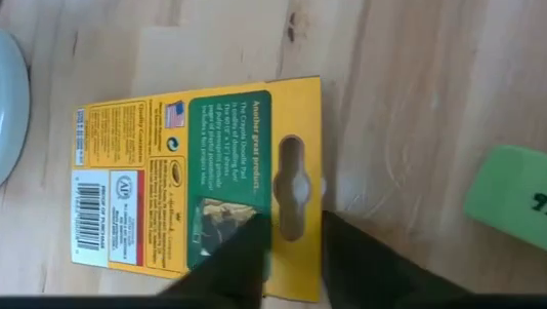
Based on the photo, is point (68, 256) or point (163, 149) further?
point (68, 256)

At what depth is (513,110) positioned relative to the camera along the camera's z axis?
0.088 metres

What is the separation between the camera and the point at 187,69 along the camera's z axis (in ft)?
0.430

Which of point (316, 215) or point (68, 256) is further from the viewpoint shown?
point (68, 256)

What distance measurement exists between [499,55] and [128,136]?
125 millimetres

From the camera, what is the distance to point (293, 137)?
0.101 meters

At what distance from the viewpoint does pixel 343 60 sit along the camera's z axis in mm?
106

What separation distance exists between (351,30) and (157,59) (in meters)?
0.079

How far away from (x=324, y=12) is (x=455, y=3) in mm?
38

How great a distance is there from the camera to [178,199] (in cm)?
11.7

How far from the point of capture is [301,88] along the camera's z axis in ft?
0.331

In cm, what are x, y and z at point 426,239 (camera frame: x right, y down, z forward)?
(4.4, 2.4, 9.4)

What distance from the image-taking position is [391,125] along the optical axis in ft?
0.327

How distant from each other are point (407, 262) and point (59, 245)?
161 millimetres

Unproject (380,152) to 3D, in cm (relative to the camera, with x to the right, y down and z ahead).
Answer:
(3.2, -0.1, 10.0)

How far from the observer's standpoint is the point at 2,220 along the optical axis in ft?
0.586

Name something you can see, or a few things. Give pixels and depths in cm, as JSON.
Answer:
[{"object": "orange-yellow box", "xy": [192, 176], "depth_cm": 11.5}]

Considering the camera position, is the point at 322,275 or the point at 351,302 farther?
the point at 322,275
